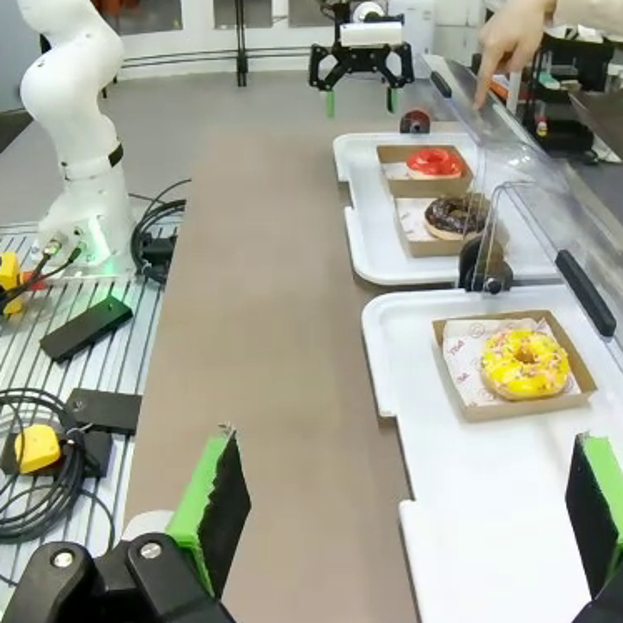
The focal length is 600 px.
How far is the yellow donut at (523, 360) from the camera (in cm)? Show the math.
Actual size: about 9.1 cm
Edge pixels: (482, 365), (568, 365)
Size in pixels = 568 - 482 = 86 px
Distance = focal length * actual size / size in pixels = 600 * 9.1 / 86 = 63.5 cm
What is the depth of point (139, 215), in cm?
113.3
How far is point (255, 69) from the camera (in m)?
4.003
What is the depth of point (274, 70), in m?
4.049
